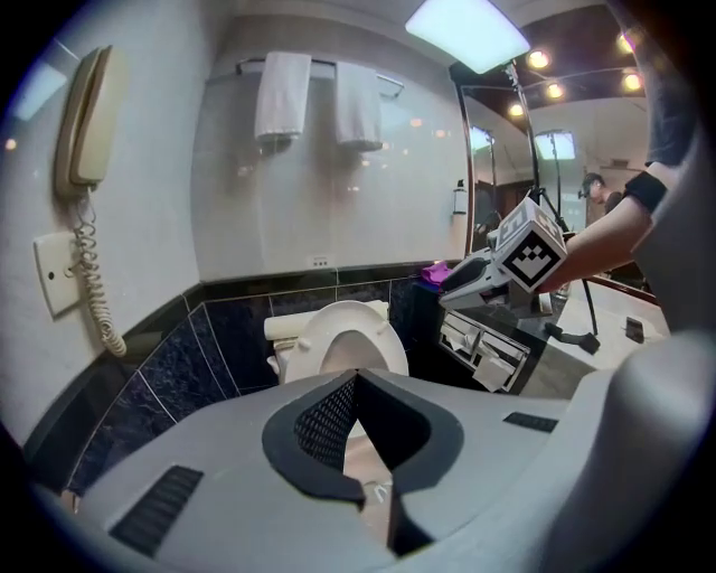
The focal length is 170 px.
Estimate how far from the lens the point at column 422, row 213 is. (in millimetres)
655 millimetres
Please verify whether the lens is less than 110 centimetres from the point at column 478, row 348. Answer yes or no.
Yes
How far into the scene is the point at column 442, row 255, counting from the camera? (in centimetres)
75.9 centimetres
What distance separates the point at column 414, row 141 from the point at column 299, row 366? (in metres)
0.902 metres
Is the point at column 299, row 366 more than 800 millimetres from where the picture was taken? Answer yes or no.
No
